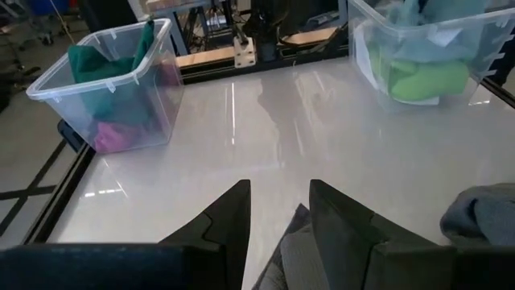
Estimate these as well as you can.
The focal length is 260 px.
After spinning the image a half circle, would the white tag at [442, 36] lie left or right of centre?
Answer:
Left.
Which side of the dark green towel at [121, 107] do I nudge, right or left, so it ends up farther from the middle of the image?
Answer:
Right.
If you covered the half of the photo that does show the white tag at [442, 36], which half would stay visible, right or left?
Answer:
Left.
